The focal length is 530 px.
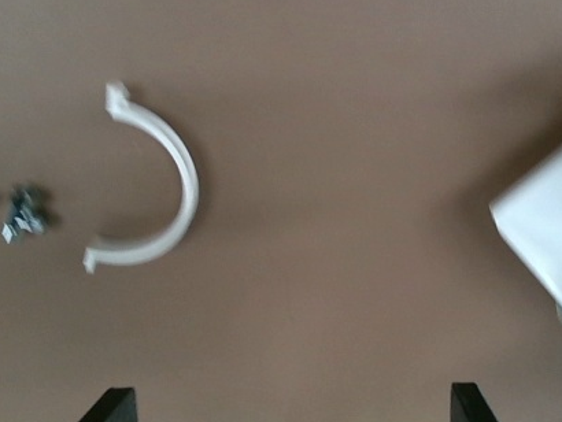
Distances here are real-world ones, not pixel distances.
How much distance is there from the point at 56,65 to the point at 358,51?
0.279 m

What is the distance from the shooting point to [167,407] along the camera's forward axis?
0.659 m

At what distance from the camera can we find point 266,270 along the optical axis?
57.6 centimetres

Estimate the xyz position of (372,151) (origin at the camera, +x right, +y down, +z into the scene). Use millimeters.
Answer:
(90, -59, 515)

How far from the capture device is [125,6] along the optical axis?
1.577ft

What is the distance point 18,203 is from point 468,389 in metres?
0.519

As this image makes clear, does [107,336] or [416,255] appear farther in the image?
[107,336]

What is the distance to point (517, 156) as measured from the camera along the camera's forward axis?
19.89 inches

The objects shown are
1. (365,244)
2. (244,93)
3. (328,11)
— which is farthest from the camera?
(365,244)

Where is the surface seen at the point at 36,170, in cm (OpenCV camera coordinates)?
(-24.2, -4.1, 55.0)

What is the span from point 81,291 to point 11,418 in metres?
0.213

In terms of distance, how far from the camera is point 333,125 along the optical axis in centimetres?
50.8

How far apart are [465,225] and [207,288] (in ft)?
0.930

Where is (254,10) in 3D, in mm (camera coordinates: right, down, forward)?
(-23, -180, 473)

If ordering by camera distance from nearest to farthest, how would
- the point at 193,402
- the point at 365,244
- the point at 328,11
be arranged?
the point at 328,11 < the point at 365,244 < the point at 193,402

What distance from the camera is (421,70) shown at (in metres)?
0.481

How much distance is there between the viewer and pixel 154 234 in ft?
1.869

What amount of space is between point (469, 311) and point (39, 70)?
19.76 inches

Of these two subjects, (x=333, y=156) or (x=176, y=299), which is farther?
(x=176, y=299)

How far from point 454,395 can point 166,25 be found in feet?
1.422

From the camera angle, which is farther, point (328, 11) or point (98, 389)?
point (98, 389)

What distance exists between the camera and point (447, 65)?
477mm

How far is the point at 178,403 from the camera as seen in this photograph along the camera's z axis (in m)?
0.655
